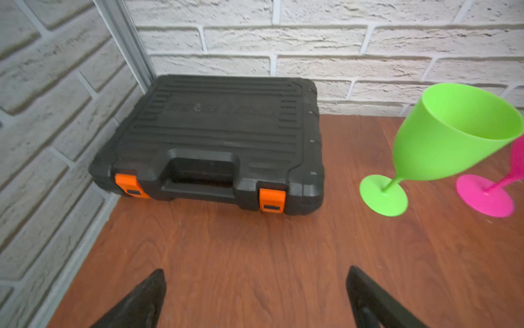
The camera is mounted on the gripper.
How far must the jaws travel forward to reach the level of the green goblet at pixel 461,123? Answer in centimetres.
Roughly 14.5 centimetres ahead of the tips.

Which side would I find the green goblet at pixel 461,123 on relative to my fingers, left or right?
Right, judging by the image.

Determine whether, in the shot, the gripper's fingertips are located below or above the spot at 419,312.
The gripper's fingertips appear above the spot at 419,312 in the shot.

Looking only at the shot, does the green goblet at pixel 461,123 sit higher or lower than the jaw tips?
The green goblet at pixel 461,123 is higher in the shot.

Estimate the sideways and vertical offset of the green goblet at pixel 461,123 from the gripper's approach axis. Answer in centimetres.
It's 23.2 centimetres right and 3.5 centimetres up.

